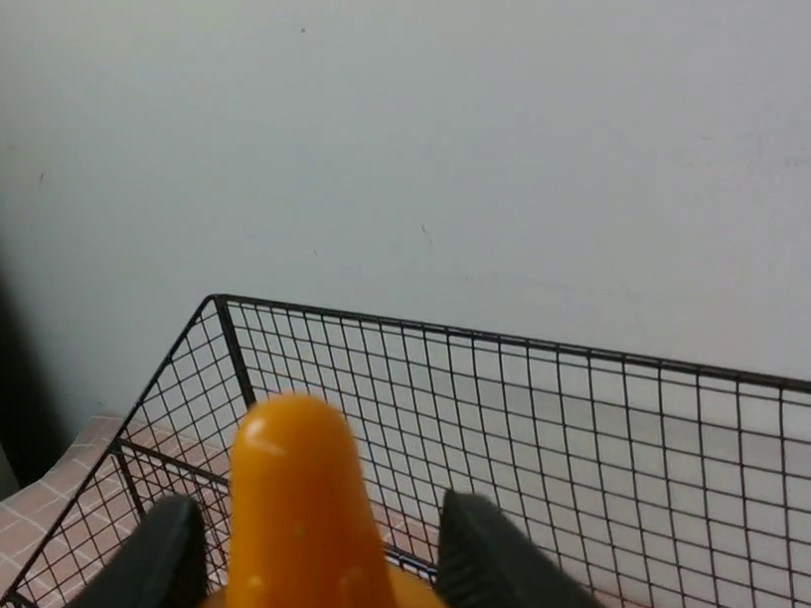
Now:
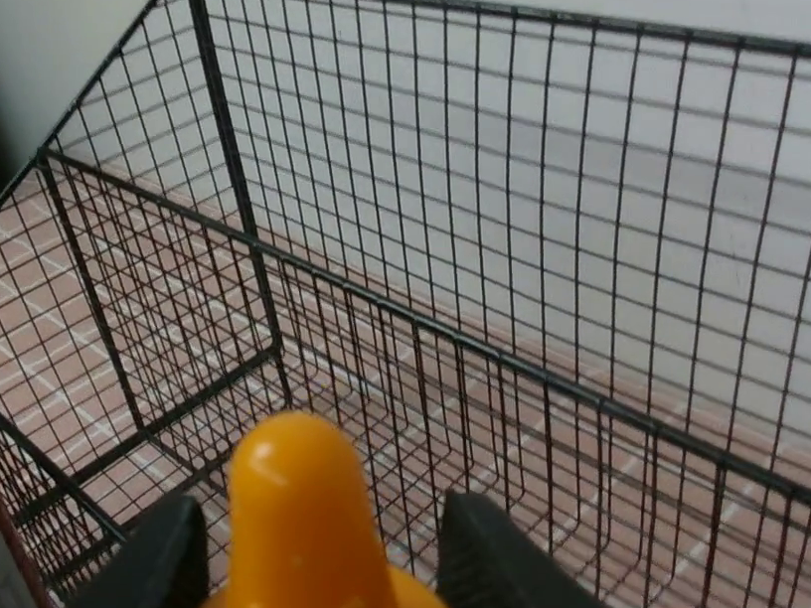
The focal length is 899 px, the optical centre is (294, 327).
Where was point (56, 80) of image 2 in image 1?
[101, 357]
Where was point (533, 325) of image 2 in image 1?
hidden
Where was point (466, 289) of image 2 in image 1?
hidden
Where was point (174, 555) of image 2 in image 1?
on the gripper
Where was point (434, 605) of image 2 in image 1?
on the gripper
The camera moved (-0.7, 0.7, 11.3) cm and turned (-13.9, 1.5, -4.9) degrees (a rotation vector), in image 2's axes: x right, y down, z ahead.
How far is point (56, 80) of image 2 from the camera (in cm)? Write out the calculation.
Match in image 1: (101, 357)
Lens distortion: small
Without the rotation = (101, 357) rotated by (13.9, -1.5, 4.9) degrees = (79, 117)
Parallax in y = 117 - 80 = 37 px
Pixels from centre = 117 - 327 = -210 px
Depth = (focal length * move down - pixels from centre * move ahead) / parallax = (899 * 0.7 - (-210) * 11.3) / 37 = (629.3 - (-2373)) / 37 = 3002.3 / 37 = 81.1 cm
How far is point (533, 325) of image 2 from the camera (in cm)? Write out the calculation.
Match in image 1: hidden, so can't triangulate
Depth by eye: about 50.6 cm
